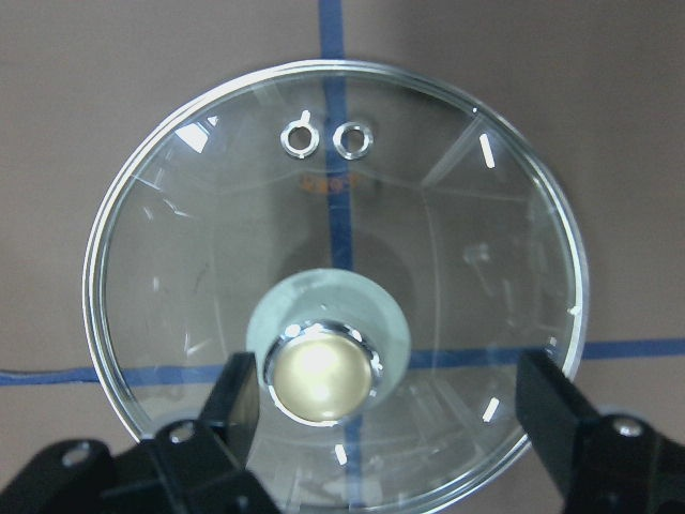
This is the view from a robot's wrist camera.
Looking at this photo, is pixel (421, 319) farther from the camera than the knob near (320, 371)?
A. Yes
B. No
A. Yes
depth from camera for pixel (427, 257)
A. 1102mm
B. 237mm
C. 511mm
B. 237mm
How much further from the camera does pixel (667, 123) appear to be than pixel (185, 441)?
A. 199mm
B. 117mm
B. 117mm
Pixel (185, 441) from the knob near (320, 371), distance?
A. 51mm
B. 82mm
B. 82mm
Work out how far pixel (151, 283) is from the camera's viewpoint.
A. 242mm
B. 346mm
A. 242mm
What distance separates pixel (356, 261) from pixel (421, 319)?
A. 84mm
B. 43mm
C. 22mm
B. 43mm
